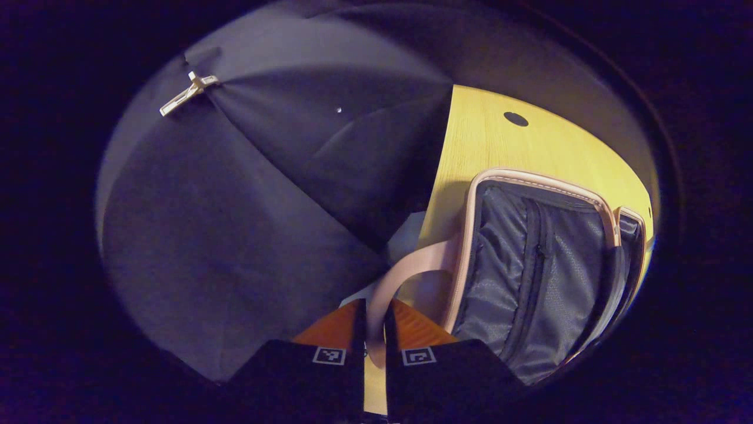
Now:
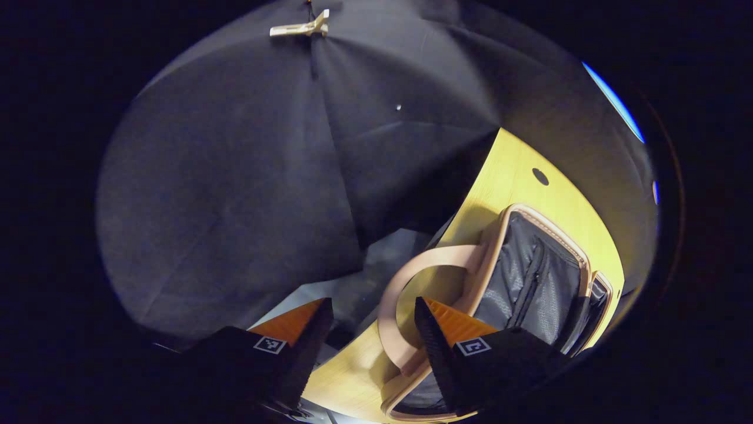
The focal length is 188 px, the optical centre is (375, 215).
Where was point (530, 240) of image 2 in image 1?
moved
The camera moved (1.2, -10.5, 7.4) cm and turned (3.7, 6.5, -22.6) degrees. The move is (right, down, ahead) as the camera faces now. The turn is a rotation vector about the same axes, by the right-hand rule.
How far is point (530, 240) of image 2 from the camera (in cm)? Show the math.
In image 1: it moved, so can't triangulate
Estimated depth ≈ 17.5 cm
